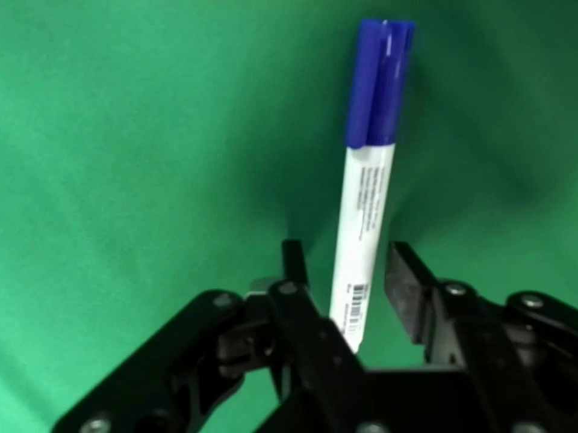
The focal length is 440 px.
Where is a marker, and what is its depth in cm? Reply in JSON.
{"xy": [384, 41], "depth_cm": 13.0}
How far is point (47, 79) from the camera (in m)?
0.147
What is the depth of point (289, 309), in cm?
11.4
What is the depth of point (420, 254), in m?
0.180
